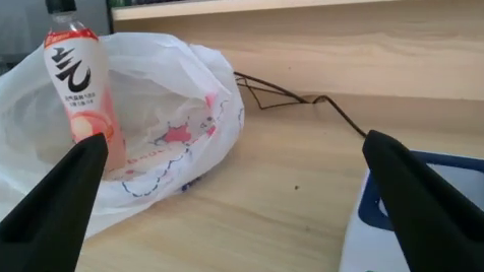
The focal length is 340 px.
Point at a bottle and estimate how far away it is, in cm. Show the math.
Pixel: (75, 54)
Edges: (57, 91), (107, 74)
Size in the image = √((107 − 57)² + (91 − 74)²) = 53 px
Physical size ≈ 5.9 cm
Depth = focal length × physical size ÷ size in the image = 340 × 5.9 ÷ 53 = 37.8 cm
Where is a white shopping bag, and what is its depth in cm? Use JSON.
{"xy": [177, 99], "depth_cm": 51.5}
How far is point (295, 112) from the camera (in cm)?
55.0
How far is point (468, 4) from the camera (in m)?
0.46
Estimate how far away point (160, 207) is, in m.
0.36
